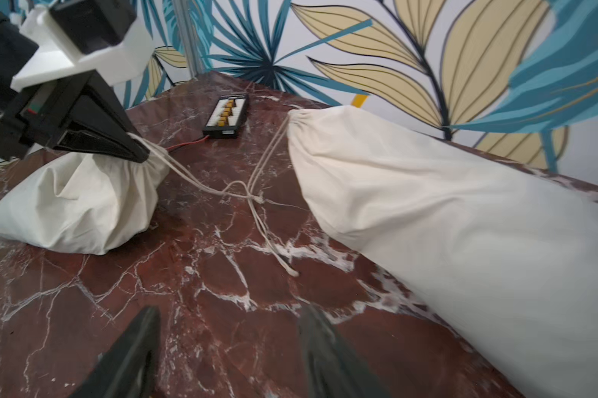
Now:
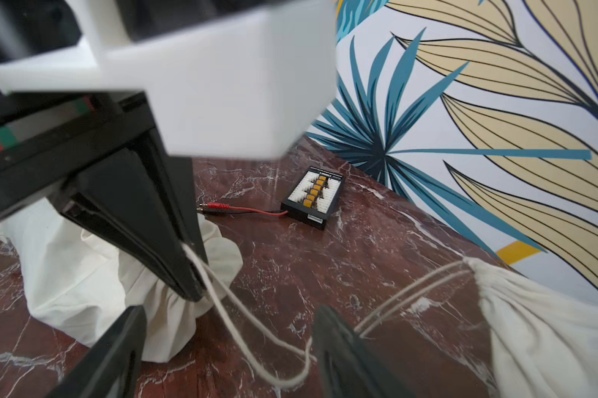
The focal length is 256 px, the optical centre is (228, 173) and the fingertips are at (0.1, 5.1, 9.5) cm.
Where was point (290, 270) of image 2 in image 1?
[216, 171]
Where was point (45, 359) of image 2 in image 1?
[65, 283]
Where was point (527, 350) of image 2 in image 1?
[299, 140]
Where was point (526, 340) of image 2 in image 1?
[299, 136]
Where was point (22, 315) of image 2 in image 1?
[35, 272]
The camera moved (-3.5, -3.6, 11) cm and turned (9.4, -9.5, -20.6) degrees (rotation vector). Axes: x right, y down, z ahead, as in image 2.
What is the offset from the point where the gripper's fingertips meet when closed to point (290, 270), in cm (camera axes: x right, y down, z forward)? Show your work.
Match in image 1: (216, 171)
Lens distortion: small, but non-square pixels can throw off triangulation
Depth ≈ 30.0 cm
Right of the camera ≈ 7.3 cm
Down from the camera ≈ 10.7 cm
From the fingertips = (right, down, depth) − fingertips = (7.3, 10.7, 30.0) − (0.1, 5.1, 9.5) = (7.2, 5.6, 20.5) cm
Between the fingers? no
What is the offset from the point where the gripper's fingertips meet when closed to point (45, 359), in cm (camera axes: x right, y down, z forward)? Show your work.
Match in image 1: (65, 283)
Lens distortion: small
Without the rotation = (65, 283) rotated by (-9.4, 9.5, 20.6) degrees = (77, 265)
Parallax in y = 265 − 359 = -94 px
Pixels from centre = 265 − 173 = 92 px
Depth = (focal length × move down − pixels from centre × move ahead) ÷ parallax = (256 × (-3.6) − 92 × 11) ÷ (-94) = (-921.6 − 1012) ÷ (-94) = -1933.6 ÷ (-94) = 20.6 cm
Right of the camera ≈ -14.8 cm
Down from the camera ≈ 14.1 cm
From the fingertips = (right, down, depth) − fingertips = (-14.8, 14.1, 20.6) − (0.1, 5.1, 9.5) = (-14.9, 9.0, 11.1) cm
Between the fingers? no
